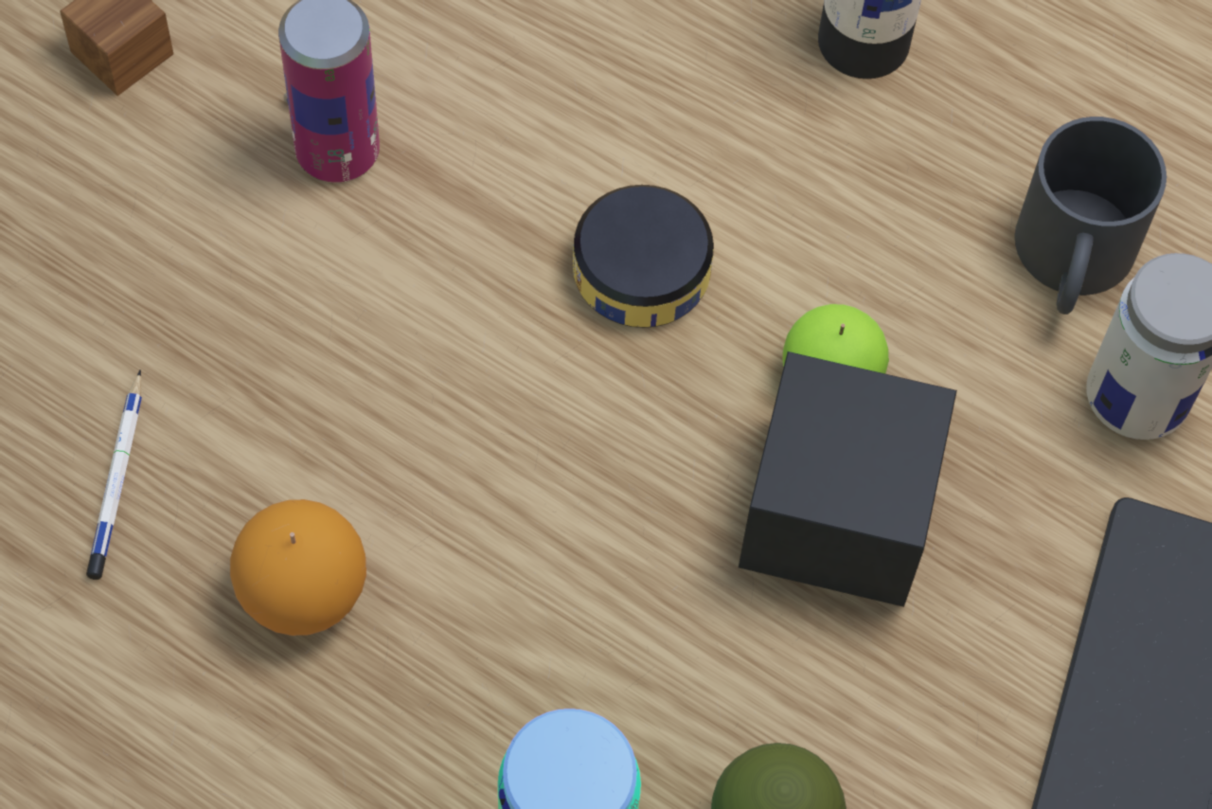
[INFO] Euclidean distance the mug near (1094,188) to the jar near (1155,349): 0.19 m
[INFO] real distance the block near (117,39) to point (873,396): 0.52 m
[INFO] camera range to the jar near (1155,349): 1.47 m
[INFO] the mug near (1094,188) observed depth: 1.63 m
